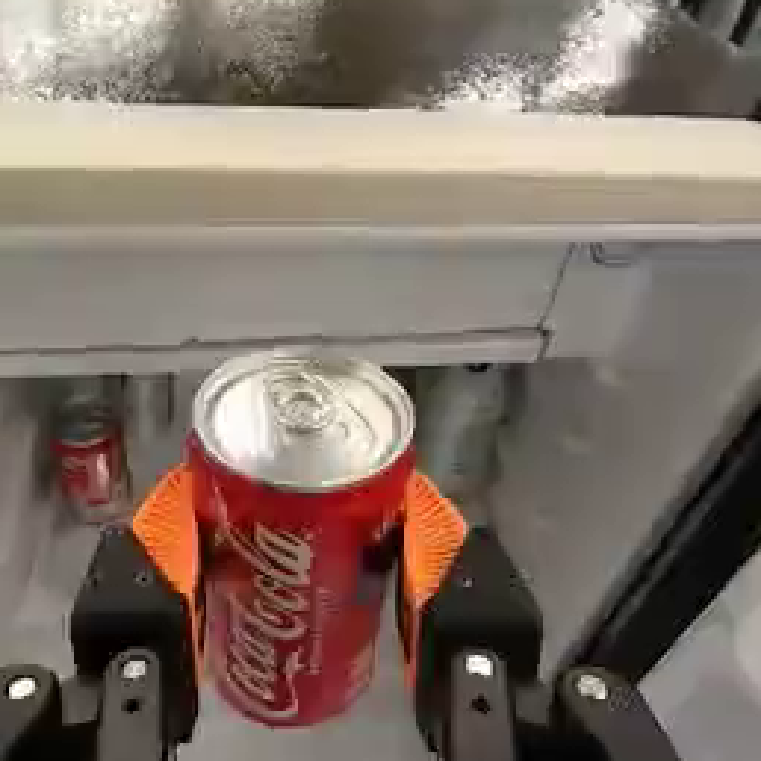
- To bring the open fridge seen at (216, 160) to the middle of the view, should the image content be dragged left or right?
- right
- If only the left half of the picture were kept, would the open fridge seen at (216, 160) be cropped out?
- no
